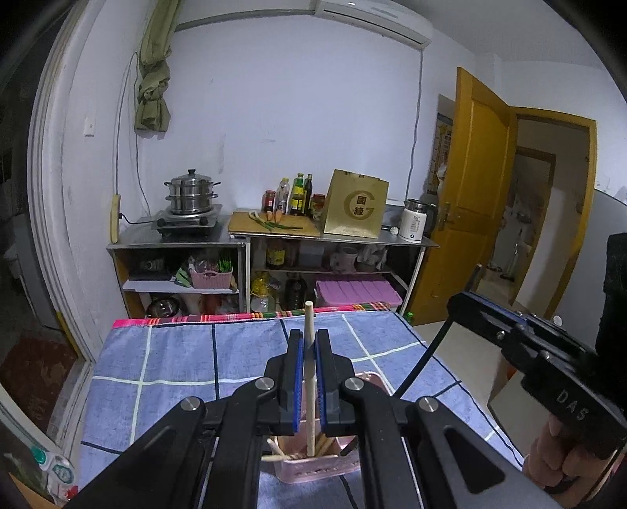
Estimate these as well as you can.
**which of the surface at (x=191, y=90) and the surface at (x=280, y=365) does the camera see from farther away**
the surface at (x=191, y=90)

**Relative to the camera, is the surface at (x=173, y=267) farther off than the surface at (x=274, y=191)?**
no

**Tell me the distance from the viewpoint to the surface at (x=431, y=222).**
Estimated at 1.27 m.

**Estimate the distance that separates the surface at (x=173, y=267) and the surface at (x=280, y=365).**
The distance is about 1.31 m.

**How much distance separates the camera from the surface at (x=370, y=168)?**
The depth is 1.49 m.

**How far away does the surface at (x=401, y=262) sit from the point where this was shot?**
The surface at (x=401, y=262) sits about 1.62 m away.

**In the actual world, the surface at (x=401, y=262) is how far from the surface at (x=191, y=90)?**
Around 1.83 m.

